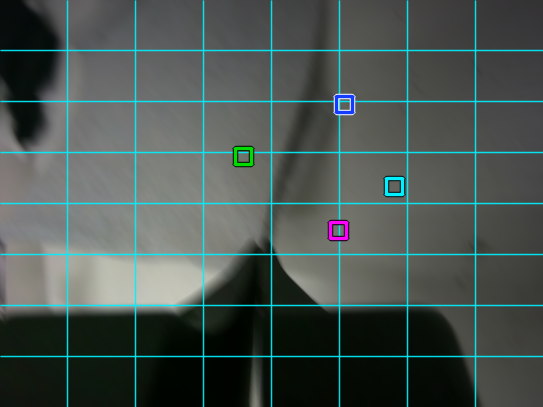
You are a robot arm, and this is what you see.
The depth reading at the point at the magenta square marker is 20 cm.
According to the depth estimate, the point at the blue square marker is 19 cm from the camera.
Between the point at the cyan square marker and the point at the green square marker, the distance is 11 cm.
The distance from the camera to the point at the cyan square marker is 17 cm.
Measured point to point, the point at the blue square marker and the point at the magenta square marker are 7 cm apart.
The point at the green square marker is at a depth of 24 cm.
